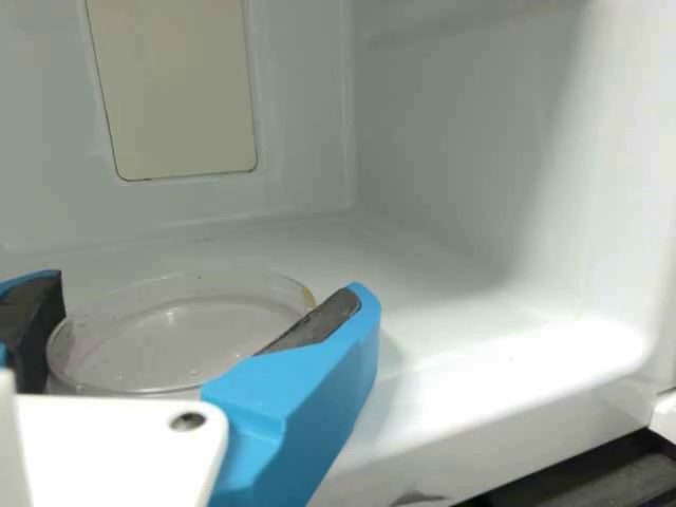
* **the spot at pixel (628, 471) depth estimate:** 0.166 m.
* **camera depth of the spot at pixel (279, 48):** 0.330 m.
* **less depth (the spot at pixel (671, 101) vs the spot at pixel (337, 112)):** The spot at pixel (671, 101).
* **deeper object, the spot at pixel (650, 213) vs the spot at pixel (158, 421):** The spot at pixel (650, 213).
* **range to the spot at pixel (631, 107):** 0.172 m.
